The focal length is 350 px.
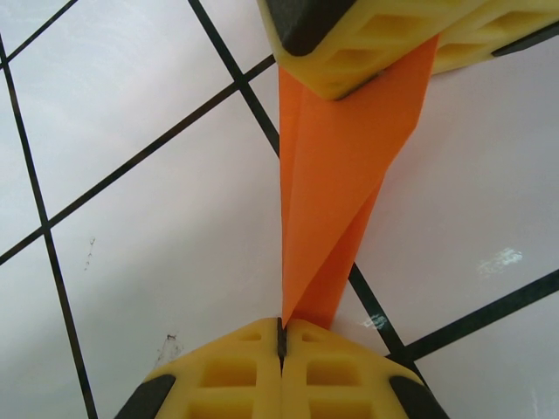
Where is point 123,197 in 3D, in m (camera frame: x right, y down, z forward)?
(-0.058, -0.005, 0.129)

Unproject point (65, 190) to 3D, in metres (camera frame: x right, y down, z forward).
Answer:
(-0.088, -0.009, 0.141)

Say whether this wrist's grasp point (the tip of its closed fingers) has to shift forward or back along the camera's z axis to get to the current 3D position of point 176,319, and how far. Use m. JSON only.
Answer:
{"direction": "forward", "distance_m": 0.017}

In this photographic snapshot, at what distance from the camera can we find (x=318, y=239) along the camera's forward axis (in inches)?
3.69

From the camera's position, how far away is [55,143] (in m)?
0.149

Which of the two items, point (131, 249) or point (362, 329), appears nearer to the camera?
point (362, 329)

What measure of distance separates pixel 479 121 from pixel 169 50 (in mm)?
114

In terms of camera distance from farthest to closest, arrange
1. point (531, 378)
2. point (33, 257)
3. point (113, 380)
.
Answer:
point (33, 257) → point (113, 380) → point (531, 378)

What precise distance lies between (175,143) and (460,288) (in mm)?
102

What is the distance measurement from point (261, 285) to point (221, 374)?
0.035 meters

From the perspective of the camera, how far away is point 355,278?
9.5 centimetres

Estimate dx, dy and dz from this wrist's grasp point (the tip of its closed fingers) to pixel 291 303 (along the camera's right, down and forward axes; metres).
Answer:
(0.002, -0.009, 0.001)

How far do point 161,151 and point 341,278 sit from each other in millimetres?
80

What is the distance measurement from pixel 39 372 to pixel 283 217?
0.358 feet

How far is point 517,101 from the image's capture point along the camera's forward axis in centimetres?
9.0

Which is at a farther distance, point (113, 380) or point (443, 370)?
point (113, 380)

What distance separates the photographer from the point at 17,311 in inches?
5.39

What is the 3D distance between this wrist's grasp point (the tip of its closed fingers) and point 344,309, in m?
0.018

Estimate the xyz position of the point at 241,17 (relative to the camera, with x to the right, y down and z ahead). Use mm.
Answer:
(-14, -72, 127)

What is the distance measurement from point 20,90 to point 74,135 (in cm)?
5.1

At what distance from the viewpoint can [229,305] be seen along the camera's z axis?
106 mm

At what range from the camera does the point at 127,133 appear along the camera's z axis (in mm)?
136

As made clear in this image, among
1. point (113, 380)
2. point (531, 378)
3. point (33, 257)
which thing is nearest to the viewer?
point (531, 378)

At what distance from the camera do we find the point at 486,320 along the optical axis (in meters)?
0.082

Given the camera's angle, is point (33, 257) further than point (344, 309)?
Yes

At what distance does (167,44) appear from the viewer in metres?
0.138

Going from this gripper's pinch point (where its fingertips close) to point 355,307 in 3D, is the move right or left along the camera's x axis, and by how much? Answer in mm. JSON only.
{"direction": "right", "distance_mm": 19}
